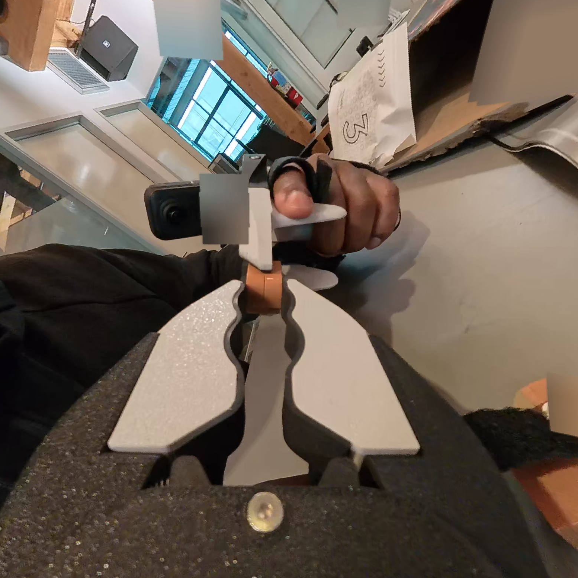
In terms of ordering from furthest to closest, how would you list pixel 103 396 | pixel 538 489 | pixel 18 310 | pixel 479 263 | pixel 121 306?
pixel 121 306
pixel 18 310
pixel 479 263
pixel 538 489
pixel 103 396

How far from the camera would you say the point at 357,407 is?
0.07 meters

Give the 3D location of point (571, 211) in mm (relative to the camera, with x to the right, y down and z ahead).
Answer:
(143, -39, 169)

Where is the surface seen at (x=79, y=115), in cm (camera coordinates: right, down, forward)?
(-198.2, -162.2, 274.9)

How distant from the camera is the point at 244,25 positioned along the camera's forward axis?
17.057 feet

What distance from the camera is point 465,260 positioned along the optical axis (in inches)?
7.95

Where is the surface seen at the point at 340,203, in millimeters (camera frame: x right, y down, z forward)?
(33, -56, 207)

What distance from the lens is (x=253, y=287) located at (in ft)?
0.43

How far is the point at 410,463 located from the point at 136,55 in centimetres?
507.3

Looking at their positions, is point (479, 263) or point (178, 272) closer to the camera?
point (479, 263)

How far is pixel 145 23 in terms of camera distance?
3.53m

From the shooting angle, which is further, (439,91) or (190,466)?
(439,91)

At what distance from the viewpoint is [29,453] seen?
181 mm

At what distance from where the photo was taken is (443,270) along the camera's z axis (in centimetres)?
21.0

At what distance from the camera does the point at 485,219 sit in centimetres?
21.2

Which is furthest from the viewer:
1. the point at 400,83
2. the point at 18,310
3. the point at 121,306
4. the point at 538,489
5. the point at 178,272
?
the point at 178,272

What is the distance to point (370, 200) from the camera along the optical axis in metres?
0.21

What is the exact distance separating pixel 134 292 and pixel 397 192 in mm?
290

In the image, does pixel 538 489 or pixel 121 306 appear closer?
pixel 538 489

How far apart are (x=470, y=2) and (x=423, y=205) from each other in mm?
277

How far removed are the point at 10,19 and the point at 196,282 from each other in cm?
367.9

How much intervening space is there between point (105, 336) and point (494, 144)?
1.242ft

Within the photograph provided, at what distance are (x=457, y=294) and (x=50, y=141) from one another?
11.065 feet
